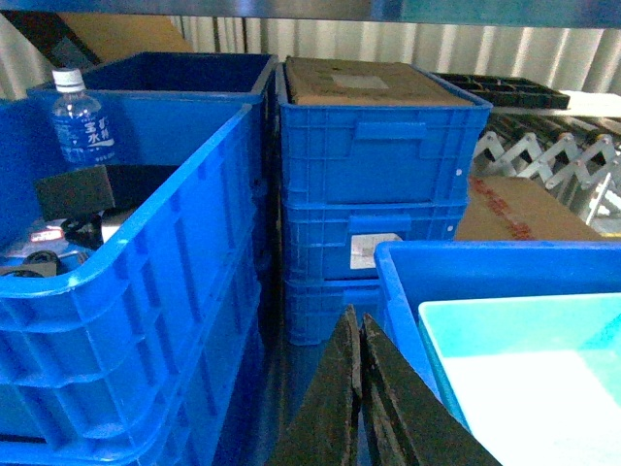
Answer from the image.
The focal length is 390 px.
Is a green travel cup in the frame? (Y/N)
N
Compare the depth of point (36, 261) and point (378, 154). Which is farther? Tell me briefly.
I'd go with point (378, 154).
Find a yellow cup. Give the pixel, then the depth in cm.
I don't see any yellow cup in this image.
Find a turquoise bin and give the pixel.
(529, 373)
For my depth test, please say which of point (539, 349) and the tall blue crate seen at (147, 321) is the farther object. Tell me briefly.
Point (539, 349), by depth.
